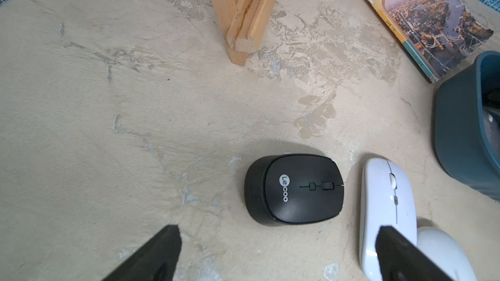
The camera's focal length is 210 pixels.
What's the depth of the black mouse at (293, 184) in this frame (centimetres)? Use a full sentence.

In this image, the depth of the black mouse at (293, 184) is roughly 17.6 cm.

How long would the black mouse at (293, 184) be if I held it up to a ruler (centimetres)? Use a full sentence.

The true length of the black mouse at (293, 184), not its pixel size, is 9.3 cm.

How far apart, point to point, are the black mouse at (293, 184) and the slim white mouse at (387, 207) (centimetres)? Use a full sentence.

The vector from the black mouse at (293, 184) to the slim white mouse at (387, 207) has a length of 9.8 cm.

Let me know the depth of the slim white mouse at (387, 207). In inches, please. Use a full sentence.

Measured from the camera, the slim white mouse at (387, 207) is 7.8 in away.

